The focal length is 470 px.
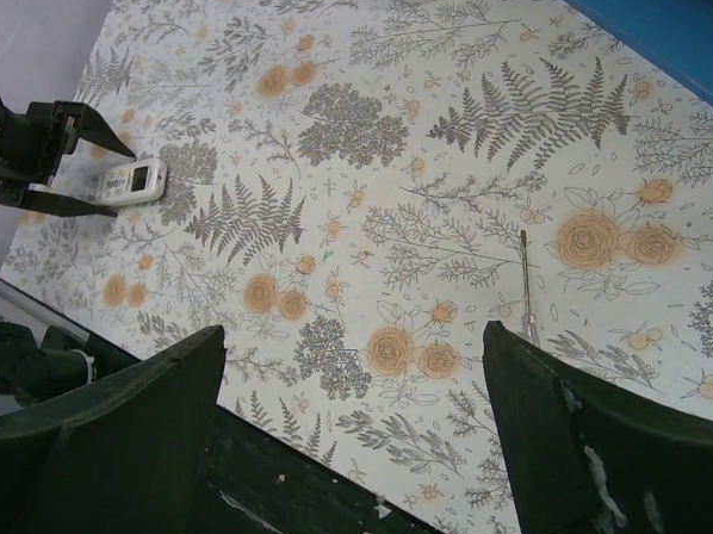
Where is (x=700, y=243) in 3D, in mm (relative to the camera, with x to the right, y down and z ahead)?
(228, -15, 306)

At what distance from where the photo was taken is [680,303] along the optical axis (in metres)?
0.303

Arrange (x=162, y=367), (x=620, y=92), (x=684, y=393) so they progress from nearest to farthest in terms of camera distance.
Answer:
(x=162, y=367)
(x=684, y=393)
(x=620, y=92)

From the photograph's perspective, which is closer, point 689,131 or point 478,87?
point 689,131

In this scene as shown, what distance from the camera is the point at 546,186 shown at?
0.360 meters

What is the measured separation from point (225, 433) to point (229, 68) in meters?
0.409

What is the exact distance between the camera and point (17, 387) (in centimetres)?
43.8

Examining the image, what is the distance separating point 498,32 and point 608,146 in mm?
145

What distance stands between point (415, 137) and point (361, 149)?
0.174ft

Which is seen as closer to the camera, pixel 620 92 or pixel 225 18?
pixel 620 92

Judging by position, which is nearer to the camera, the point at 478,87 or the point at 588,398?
the point at 588,398

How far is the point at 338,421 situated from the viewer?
0.388m

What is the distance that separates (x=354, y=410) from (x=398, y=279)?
115mm

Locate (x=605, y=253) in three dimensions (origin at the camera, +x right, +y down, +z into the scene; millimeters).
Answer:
(177, -10, 330)

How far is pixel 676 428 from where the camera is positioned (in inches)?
2.74

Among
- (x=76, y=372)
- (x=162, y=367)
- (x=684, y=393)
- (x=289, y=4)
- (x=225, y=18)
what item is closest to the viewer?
(x=162, y=367)

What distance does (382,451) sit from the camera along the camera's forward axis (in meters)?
0.366

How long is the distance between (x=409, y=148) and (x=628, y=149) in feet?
0.567

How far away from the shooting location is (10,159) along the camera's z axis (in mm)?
480

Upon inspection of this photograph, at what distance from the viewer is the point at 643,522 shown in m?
0.066

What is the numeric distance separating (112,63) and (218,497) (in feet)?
1.978

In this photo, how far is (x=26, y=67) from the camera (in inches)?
26.15

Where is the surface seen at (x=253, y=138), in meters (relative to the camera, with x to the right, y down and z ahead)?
(-0.112, -0.139, 0.510)
